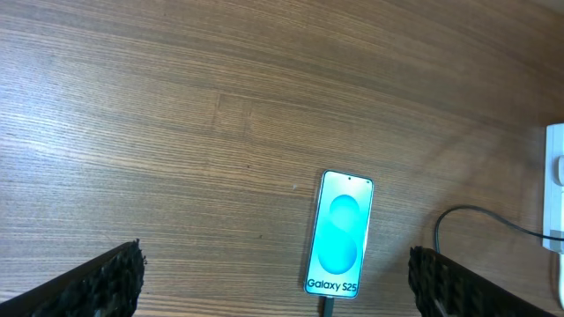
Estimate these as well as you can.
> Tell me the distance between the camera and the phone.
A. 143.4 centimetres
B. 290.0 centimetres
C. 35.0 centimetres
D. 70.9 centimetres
C
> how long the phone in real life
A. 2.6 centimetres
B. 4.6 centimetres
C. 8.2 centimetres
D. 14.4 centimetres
D
